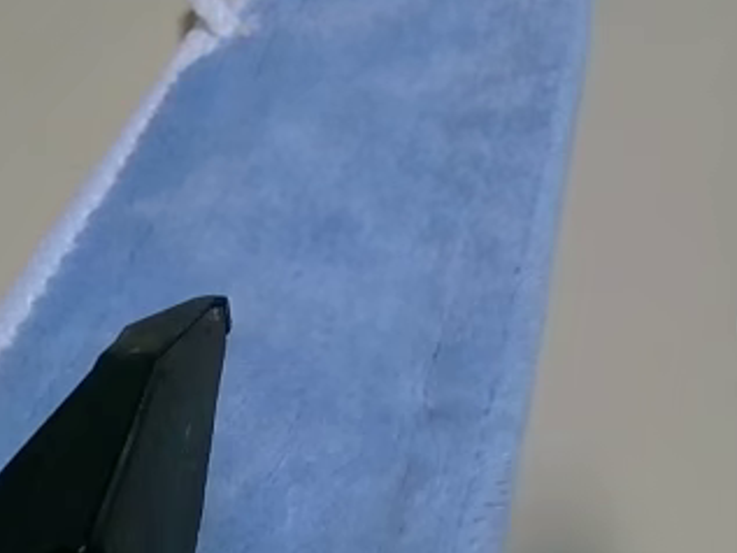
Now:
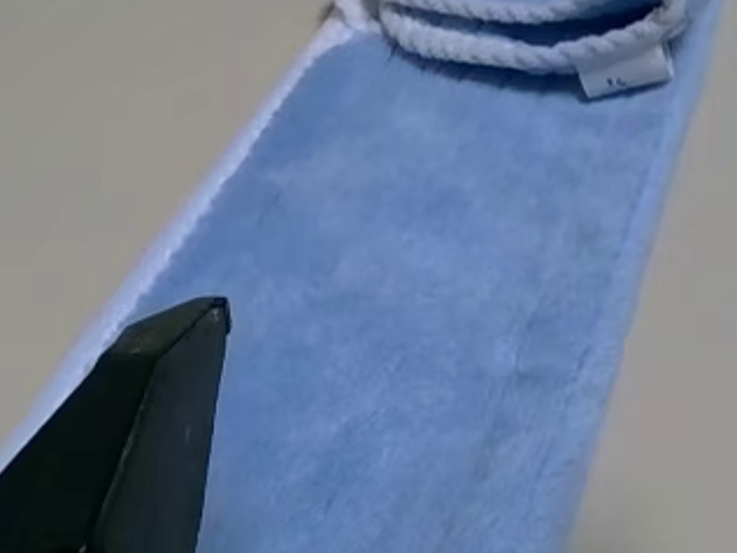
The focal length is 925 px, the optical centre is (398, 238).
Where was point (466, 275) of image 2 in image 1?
[363, 305]
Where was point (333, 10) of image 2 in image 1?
[195, 19]
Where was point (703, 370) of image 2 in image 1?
[617, 387]
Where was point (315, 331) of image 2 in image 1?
hidden
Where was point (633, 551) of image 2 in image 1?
out of view
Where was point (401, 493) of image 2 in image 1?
out of view
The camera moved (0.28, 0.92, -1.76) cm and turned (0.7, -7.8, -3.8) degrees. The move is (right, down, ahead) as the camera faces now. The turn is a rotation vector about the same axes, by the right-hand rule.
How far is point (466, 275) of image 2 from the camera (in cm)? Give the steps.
Same point in image 1: (363, 305)
Lens distortion: small
Corrected for the turn = (363, 305) rotated by (-0.7, 7.8, 3.8) degrees = (484, 318)
Disparity in y = 318 - 275 = 43 px
Pixels from centre = 318 - 238 = 80 px
Depth = (focal length * move down - pixels from centre * move ahead) / disparity = (925 * 0.92 - 80 * (-1.76)) / 43 = (851 - (-140.8)) / 43 = 991.8 / 43 = 23.1 cm
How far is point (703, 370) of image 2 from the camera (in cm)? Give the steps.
Same point in image 1: (617, 387)
Lens distortion: small
Corrected for the turn = (617, 387) rotated by (-0.7, 7.8, 3.8) degrees = (744, 424)
Disparity in y = 424 - 370 = 54 px
Pixels from centre = 424 - 238 = 186 px
Depth = (focal length * move down - pixels from centre * move ahead) / disparity = (925 * 0.92 - 186 * (-1.76)) / 54 = (851 - (-327.36)) / 54 = 1178.36 / 54 = 21.8 cm
